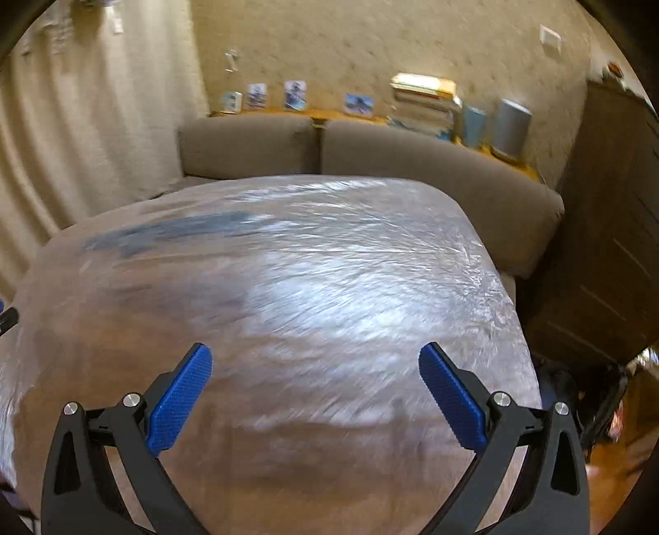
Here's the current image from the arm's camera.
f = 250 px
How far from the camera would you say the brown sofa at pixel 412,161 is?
That's 0.723 m.
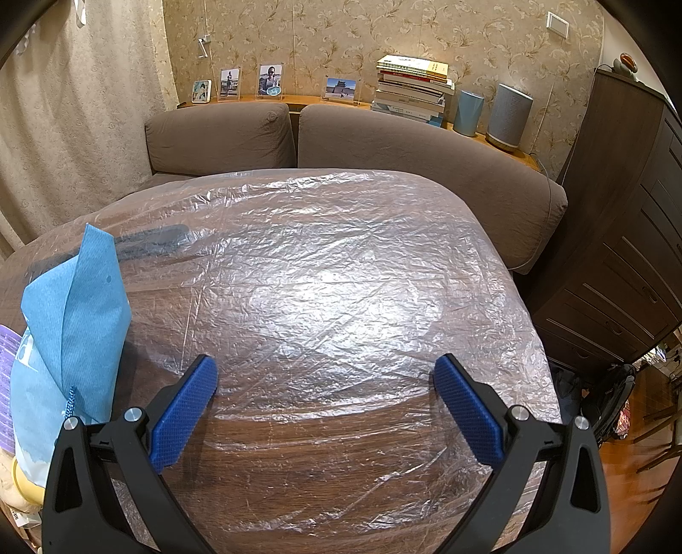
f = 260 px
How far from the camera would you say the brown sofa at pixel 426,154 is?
That's 0.651 m.
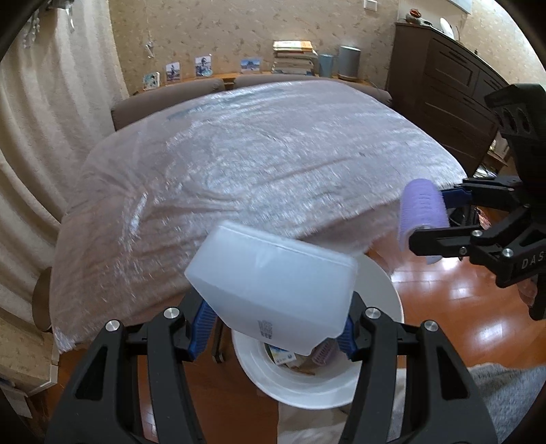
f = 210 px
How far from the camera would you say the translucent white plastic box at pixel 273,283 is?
That's 0.073 m.
